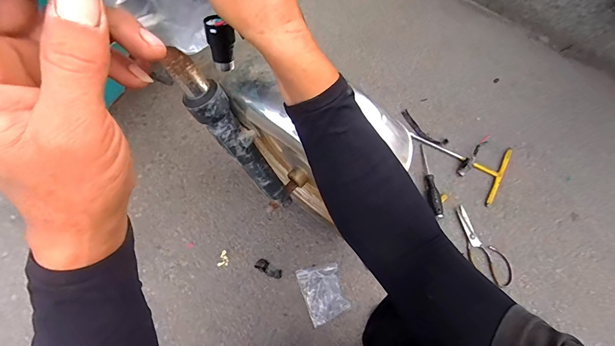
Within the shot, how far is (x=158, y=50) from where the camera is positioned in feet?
0.543

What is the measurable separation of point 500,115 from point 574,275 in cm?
46.3

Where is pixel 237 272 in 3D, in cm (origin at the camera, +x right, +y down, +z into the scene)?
(-16.5, 23.5, 78.6)

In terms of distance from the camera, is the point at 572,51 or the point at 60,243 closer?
the point at 60,243

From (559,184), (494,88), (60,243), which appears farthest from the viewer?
(494,88)

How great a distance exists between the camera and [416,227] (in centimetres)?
30.7

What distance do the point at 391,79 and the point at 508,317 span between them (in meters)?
0.829

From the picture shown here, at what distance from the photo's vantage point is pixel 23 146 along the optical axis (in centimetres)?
13.2

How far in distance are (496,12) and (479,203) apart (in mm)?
644

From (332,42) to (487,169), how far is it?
577 millimetres

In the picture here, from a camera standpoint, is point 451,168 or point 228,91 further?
point 451,168

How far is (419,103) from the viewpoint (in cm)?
96.7

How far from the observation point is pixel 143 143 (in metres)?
0.902

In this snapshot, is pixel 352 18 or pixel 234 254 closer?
pixel 234 254

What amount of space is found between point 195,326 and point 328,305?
302 millimetres

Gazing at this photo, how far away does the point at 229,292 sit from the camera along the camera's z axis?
0.770 m

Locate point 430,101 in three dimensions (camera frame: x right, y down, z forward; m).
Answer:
(0.354, -0.206, 0.963)

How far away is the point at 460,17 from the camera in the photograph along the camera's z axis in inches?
43.66

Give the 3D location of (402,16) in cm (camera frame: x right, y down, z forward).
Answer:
(30.5, -50.3, 107.6)

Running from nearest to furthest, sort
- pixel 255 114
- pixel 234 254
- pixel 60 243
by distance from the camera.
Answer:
1. pixel 60 243
2. pixel 255 114
3. pixel 234 254

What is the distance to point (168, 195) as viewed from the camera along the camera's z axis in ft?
2.794

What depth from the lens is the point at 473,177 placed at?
90.3 cm

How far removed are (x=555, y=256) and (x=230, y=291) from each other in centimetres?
79.0
